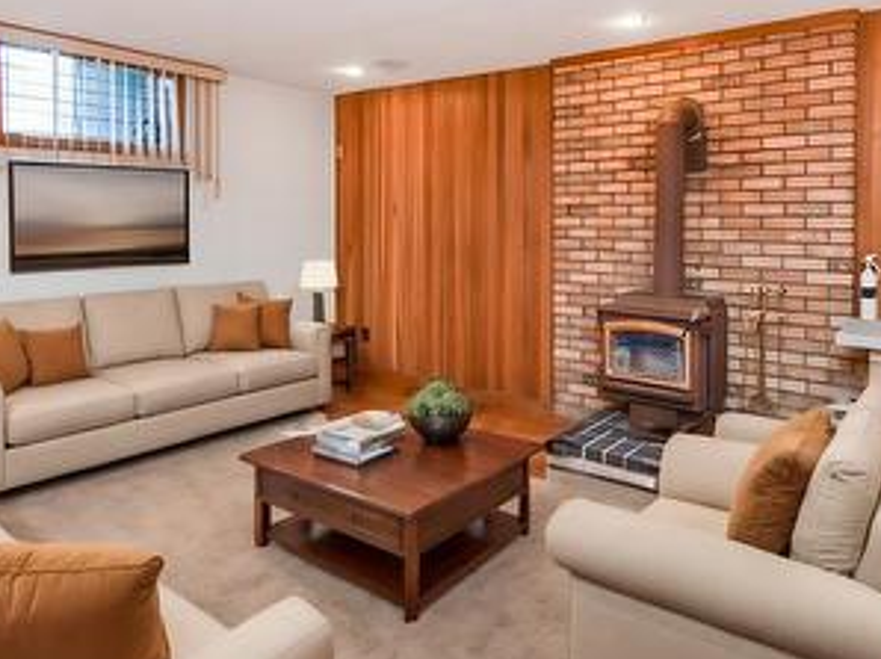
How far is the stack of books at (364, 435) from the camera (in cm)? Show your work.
Edge pixels: (313, 451), (406, 423)
Real span ~ 41.1 cm
Span in the image = sqrt((406 - 313)**2 + (451 - 423)**2) = 97 px
Focal length ~ 680 px
Depth = focal length * real span / span in the image = 680 * 41.1 / 97 = 288.1 cm
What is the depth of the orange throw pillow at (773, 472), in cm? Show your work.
Edge pixels: (816, 406), (761, 550)
Real span ~ 38.8 cm
Span in the image = sqrt((816 - 761)**2 + (550 - 406)**2) = 154 px
Depth = focal length * real span / span in the image = 680 * 38.8 / 154 = 171.3 cm
